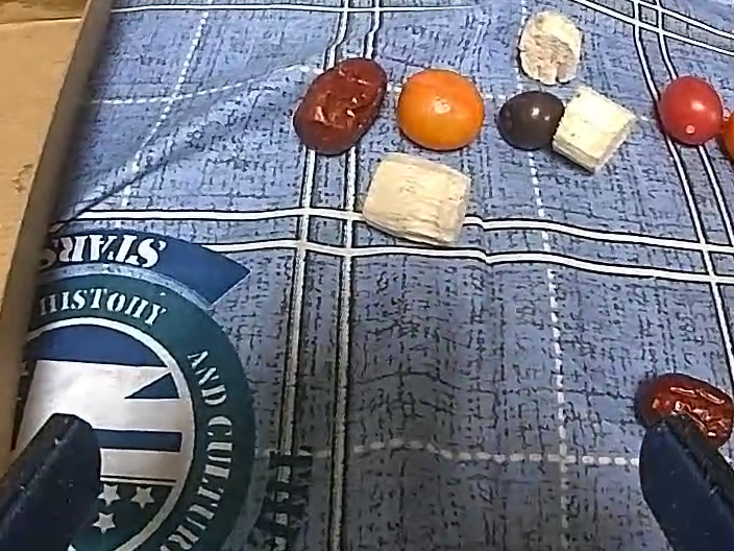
To push the tomato near (690, 110) closer to the red date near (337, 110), which way in the camera image should the gripper shove it, left or right?
Options: right | left
left
Moving from the red date to the tomato near (690, 110), does the horizontal pixel coordinate increase?
Options: no | yes
yes
